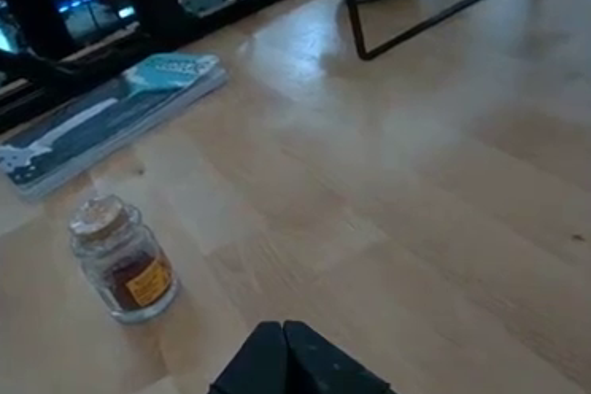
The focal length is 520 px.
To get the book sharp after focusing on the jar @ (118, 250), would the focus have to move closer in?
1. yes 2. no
2. no
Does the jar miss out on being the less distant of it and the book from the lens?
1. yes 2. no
2. no
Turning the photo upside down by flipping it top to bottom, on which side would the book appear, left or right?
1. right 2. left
2. left
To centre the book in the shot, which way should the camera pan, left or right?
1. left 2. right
1. left
